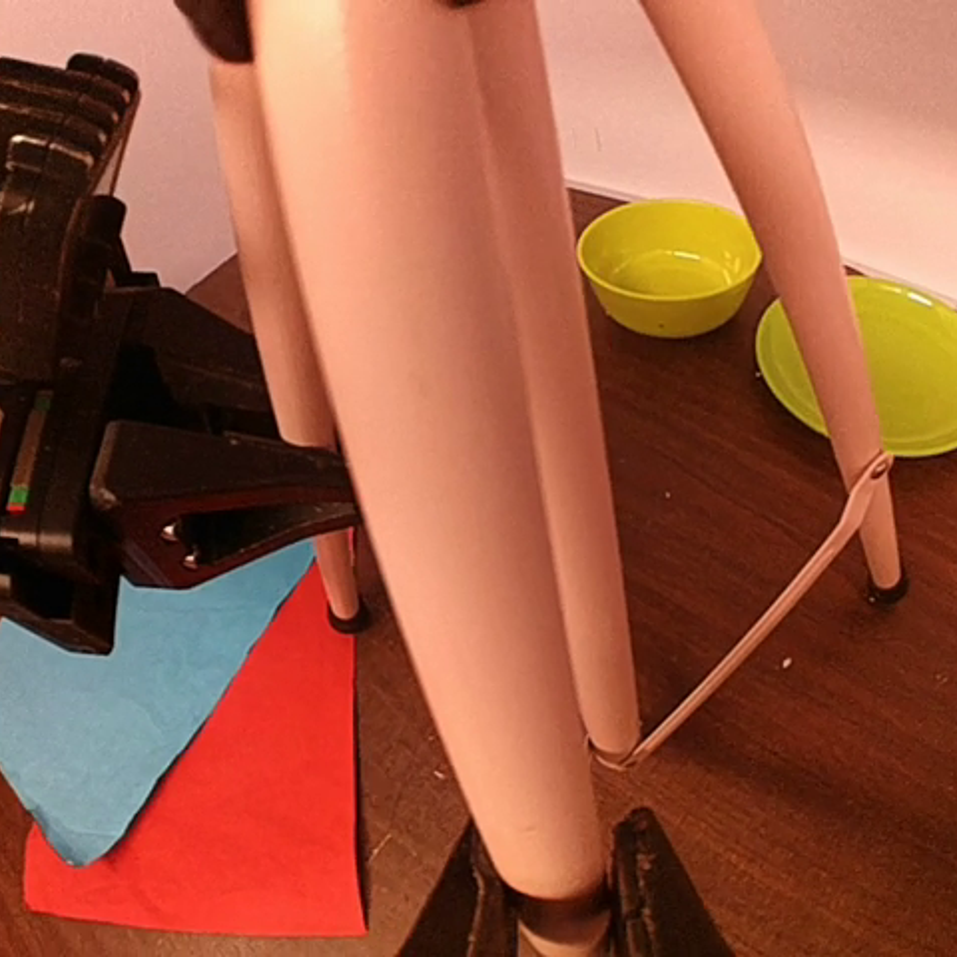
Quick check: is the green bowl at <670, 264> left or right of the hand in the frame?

right

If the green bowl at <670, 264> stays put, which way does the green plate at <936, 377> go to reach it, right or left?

left

